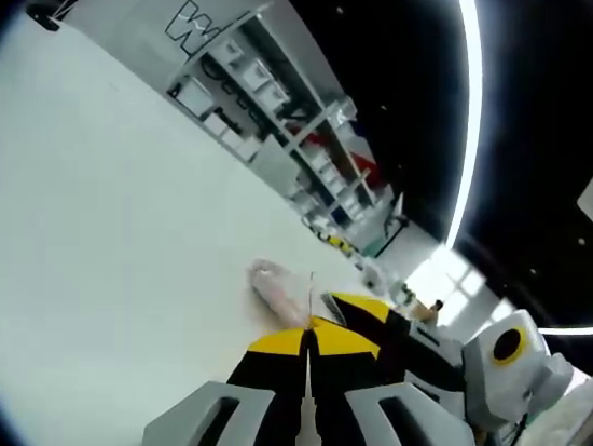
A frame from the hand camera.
What's the distance to point (359, 228) from the camera position?
A) 2.95 m
B) 8.61 m
C) 5.04 m
D) 1.73 m
C
Point (453, 294) is how far from the camera?
A) 4.03 m
B) 8.68 m
A
How far does the camera sit from point (355, 198)?
A) 1.41 m
B) 2.88 m
C) 2.02 m
D) 4.12 m
D
Relative to the camera, is point (182, 104) nearer than point (456, 188)?
A) No
B) Yes
B
Range to point (457, 216)?
A) 3.31 m
B) 6.66 m
C) 4.69 m
A
Say the depth of point (325, 100).
A) 1.77 m
B) 3.00 m
B
